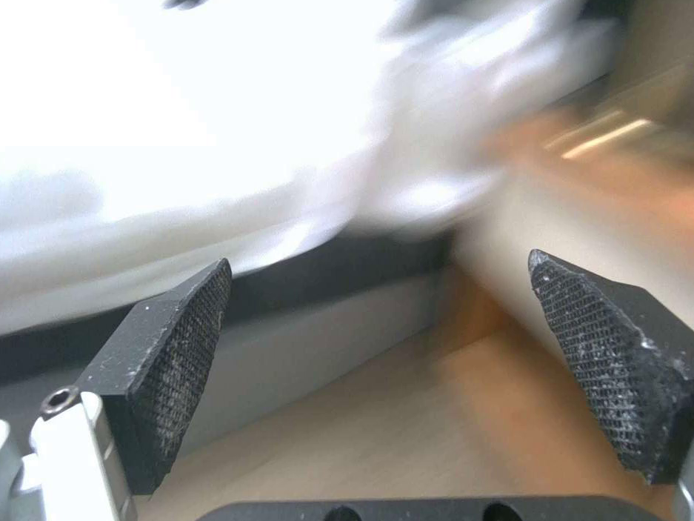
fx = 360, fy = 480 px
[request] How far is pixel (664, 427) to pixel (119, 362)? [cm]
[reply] 11.5 centimeters
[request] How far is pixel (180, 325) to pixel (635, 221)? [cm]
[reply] 52.6 centimeters
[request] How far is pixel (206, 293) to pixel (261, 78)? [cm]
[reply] 36.2 centimeters
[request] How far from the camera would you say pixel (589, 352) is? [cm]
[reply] 9.3 centimeters
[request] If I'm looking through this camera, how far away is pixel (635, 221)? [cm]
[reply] 43.3 centimeters
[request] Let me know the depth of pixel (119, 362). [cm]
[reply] 7.8 centimeters
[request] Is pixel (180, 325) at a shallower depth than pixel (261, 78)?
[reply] yes
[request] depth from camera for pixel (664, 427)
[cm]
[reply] 7.2 centimeters
